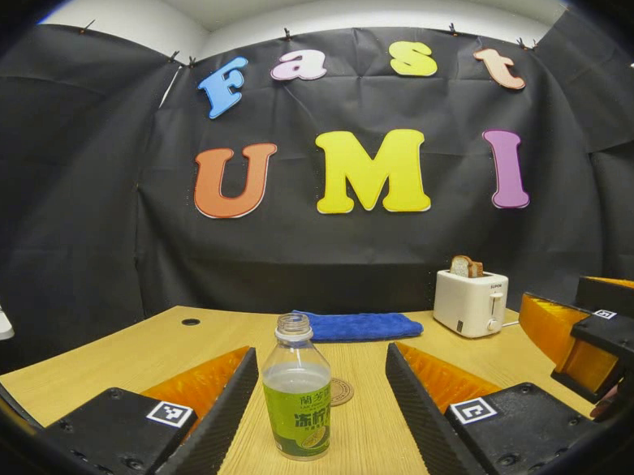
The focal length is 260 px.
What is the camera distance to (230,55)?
3.024 ft

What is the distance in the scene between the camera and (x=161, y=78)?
0.86 m

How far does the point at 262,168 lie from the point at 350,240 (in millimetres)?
384

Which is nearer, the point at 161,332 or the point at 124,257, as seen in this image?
the point at 161,332

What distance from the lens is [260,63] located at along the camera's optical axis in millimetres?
881

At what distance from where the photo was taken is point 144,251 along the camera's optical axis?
0.80 m

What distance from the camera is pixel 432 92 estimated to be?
751 mm

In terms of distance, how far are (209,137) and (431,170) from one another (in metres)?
0.79

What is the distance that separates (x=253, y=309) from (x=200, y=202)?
435 millimetres

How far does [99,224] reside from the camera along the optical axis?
0.66m

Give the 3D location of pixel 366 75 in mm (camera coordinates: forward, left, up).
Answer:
(787, -183, 695)

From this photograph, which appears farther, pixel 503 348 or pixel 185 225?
pixel 185 225

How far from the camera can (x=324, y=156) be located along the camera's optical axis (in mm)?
770

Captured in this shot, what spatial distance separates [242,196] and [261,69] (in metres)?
0.68

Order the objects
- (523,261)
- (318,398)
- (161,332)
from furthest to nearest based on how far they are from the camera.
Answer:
(523,261)
(161,332)
(318,398)

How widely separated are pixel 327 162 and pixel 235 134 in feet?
1.23

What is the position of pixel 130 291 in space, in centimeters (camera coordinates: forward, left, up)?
(75.0, 68.3, -21.8)

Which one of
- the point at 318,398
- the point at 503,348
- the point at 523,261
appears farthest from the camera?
the point at 523,261

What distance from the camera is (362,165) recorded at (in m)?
0.75

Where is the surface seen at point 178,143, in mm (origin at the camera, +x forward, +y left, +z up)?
(859, 545, 427)

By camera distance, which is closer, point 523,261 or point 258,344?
point 258,344

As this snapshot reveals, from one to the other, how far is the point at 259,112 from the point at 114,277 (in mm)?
859

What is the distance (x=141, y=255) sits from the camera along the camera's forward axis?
79.4cm
